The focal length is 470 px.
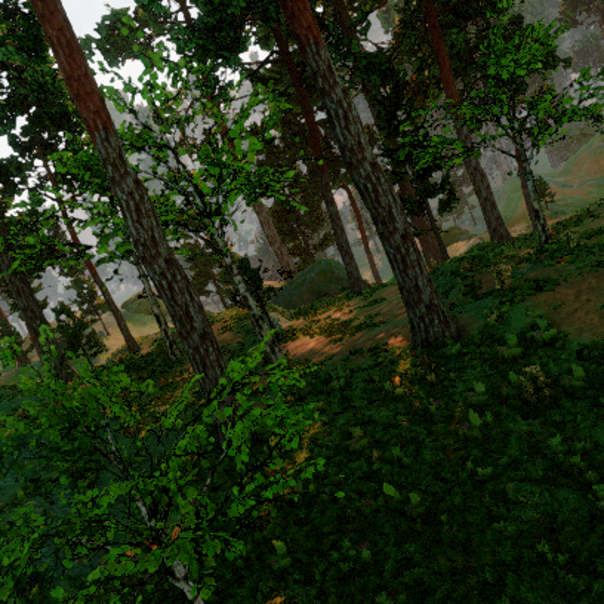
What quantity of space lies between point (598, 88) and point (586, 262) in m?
5.05

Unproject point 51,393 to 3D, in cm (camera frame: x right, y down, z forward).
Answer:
(-245, 88, 434)

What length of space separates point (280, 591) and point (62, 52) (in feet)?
40.9

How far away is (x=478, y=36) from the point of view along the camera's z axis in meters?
38.4

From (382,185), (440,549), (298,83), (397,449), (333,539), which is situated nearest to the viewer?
(440,549)

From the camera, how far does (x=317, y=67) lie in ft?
42.4

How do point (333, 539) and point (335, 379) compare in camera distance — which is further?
point (335, 379)

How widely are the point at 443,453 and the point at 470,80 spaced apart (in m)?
38.1

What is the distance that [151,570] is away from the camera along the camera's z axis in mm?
4661

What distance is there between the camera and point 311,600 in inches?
293

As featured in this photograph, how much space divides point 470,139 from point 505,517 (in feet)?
95.4

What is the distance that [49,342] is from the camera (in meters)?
21.5

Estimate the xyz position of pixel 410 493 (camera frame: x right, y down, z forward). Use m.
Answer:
(1.81, 3.29, 8.51)

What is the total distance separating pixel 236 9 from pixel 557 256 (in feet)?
45.7

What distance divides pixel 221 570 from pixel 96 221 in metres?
10.9

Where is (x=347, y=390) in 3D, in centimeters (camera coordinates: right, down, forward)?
(121, 253, 1398)

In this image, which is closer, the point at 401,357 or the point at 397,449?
the point at 397,449

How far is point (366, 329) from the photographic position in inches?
751

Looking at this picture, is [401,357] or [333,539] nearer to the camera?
[333,539]

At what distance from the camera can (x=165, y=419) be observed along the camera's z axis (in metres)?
6.03

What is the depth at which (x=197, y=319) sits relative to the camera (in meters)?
12.1

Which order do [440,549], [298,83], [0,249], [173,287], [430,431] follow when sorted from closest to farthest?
[440,549], [430,431], [173,287], [0,249], [298,83]

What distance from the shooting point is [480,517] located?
25.8ft
